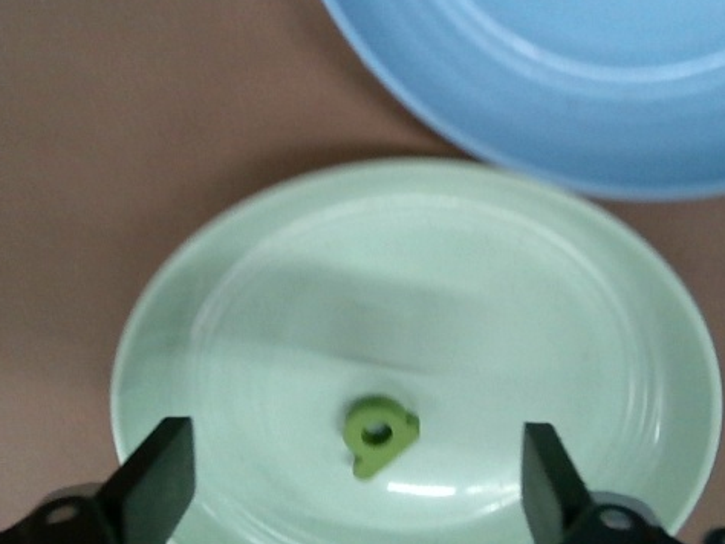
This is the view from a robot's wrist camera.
Should a planner that only sees the right half of the picture be able to grasp the blue plate seen at (x=624, y=28)? Answer: yes
For the part of the blue plate seen at (x=624, y=28) to be deleted by the crop, which half of the frame should be trimmed off, right or left? Answer: right
